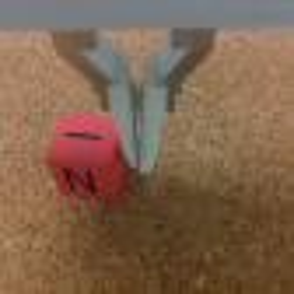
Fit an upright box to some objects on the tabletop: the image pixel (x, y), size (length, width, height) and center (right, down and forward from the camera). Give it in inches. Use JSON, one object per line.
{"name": "red cube", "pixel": [85, 155], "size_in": [1.4, 1.4, 1.4], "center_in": [-1.2, 0.3, 8.3]}

